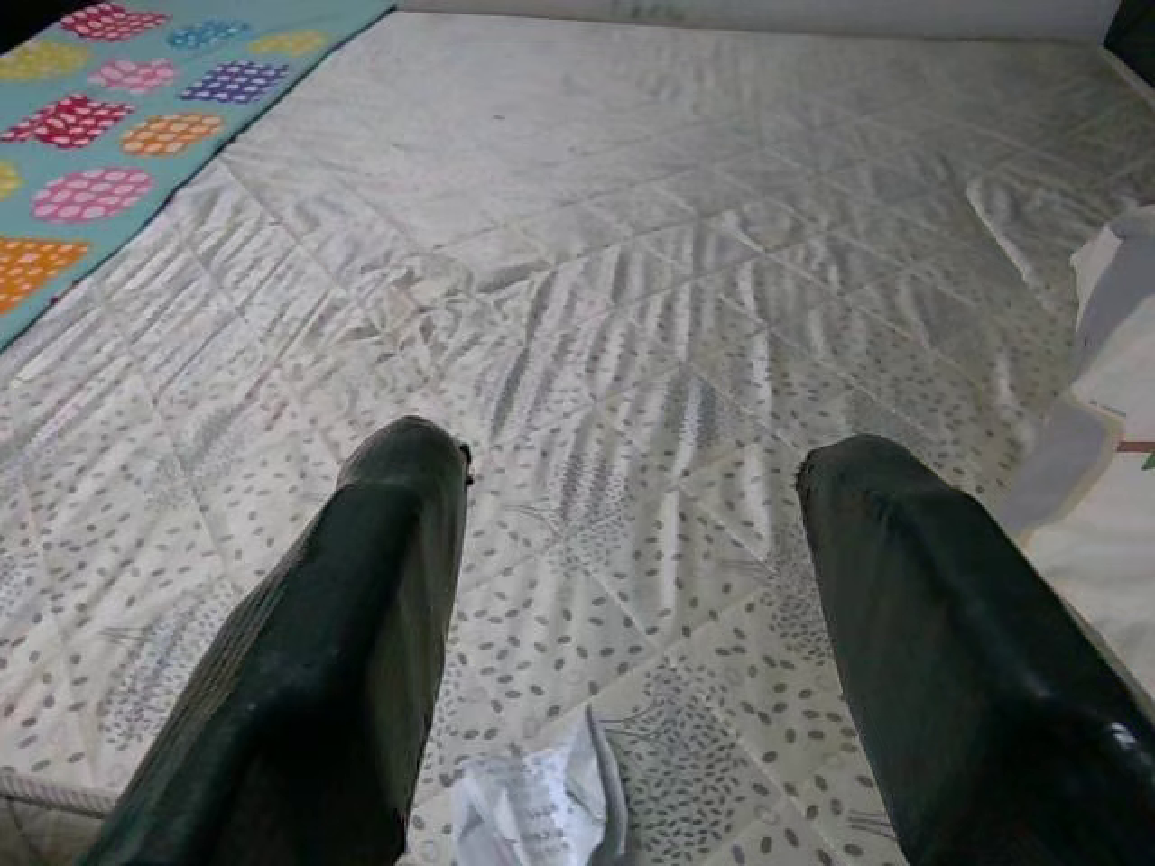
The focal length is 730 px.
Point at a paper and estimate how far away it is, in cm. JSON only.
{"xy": [533, 814], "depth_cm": 37.5}
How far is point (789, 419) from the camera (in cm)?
58.5
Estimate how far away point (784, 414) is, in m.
0.590
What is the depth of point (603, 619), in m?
0.456
